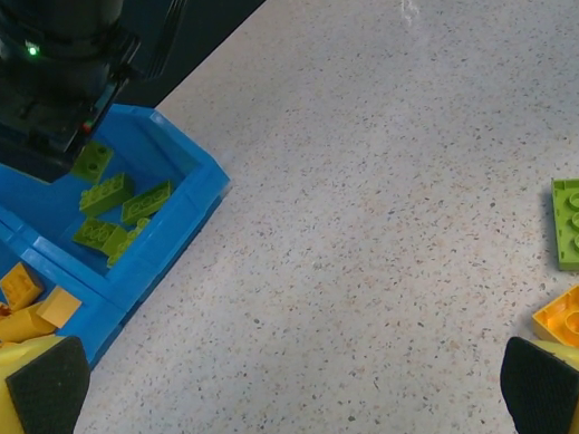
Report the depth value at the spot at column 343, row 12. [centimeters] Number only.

58.1

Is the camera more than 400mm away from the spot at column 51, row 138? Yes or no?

no

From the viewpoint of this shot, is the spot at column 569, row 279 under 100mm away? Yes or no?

no

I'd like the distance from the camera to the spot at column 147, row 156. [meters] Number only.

0.481

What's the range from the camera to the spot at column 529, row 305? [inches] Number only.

10.3

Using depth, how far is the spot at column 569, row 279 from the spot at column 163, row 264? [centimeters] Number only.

30.9

